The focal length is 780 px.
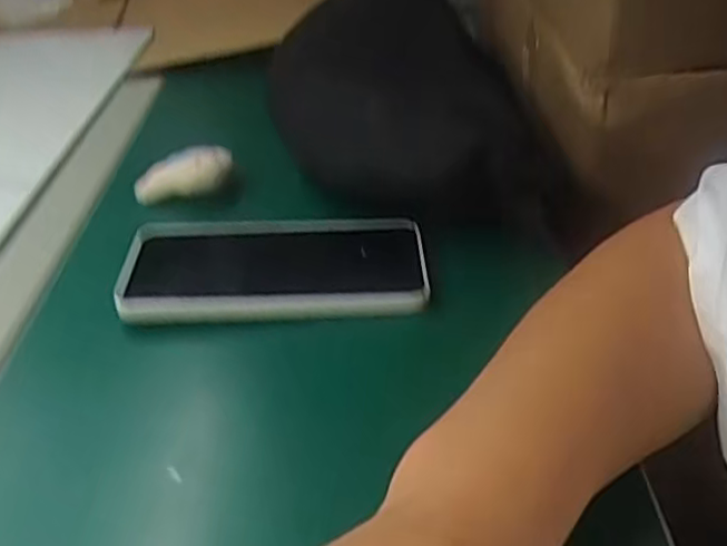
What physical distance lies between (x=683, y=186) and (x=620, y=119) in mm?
111

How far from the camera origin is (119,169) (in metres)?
0.582

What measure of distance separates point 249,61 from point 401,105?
0.207 meters

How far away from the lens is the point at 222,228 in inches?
18.18

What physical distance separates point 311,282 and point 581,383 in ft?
0.699

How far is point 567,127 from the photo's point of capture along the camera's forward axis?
0.603 metres

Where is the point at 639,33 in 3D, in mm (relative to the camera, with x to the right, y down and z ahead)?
(205, -177, 578)

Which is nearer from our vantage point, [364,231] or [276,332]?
[276,332]

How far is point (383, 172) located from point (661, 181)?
0.938 ft

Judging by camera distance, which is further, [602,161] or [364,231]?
[602,161]

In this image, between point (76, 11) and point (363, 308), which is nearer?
point (363, 308)

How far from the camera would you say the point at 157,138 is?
69.4cm

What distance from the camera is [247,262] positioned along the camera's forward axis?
46.7 cm

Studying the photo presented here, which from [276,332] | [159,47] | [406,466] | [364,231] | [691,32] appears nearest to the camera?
[406,466]

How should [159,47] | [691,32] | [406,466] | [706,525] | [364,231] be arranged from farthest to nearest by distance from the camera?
1. [159,47]
2. [691,32]
3. [706,525]
4. [364,231]
5. [406,466]

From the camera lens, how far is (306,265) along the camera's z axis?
0.468 meters

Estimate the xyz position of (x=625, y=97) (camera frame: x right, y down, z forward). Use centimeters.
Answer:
(19.1, -12.8, 56.9)

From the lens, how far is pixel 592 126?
616mm

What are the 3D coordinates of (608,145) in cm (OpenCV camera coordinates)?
(19.2, -10.0, 61.1)

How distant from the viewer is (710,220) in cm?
30.2

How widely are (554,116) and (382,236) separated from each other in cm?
21.5

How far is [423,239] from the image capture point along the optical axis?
48.5 centimetres

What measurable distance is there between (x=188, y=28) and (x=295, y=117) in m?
0.801
